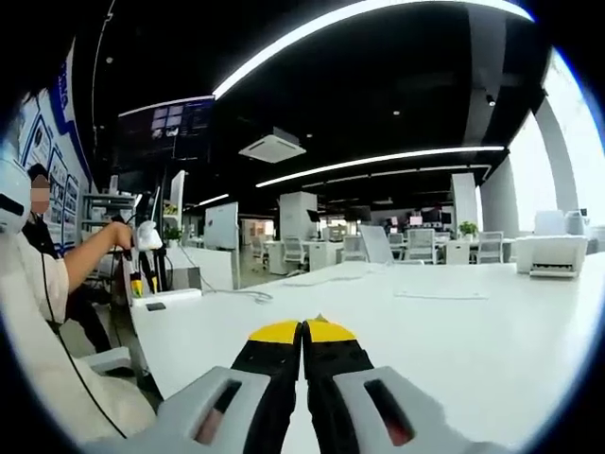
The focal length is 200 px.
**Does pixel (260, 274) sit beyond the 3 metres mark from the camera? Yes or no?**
Yes

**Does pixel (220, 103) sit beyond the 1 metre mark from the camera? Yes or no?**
Yes

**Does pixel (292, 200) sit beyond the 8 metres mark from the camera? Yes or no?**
No

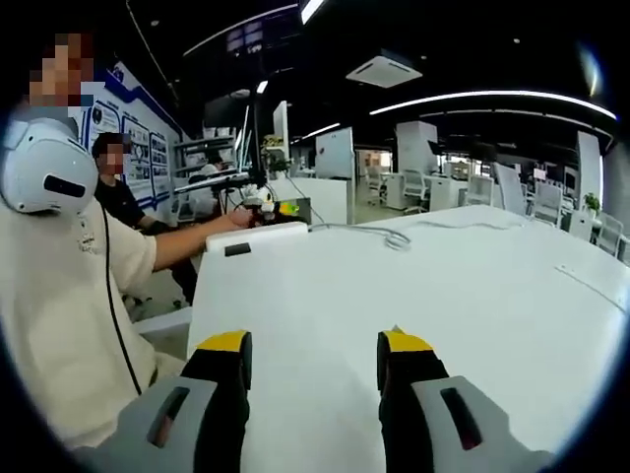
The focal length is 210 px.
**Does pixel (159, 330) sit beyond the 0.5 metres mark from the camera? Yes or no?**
No

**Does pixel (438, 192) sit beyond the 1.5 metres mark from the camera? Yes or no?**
Yes

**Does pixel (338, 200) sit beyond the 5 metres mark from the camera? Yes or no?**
No

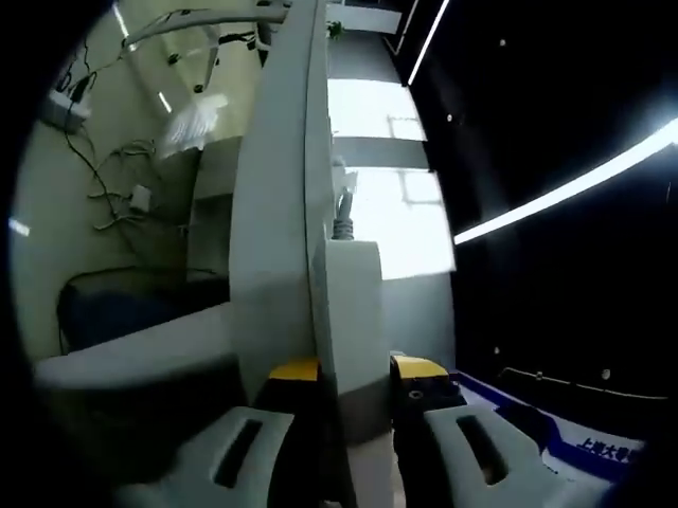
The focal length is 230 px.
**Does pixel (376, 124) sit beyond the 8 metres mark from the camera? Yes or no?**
No

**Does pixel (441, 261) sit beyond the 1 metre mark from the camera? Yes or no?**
Yes

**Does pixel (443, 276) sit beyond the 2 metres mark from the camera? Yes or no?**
Yes

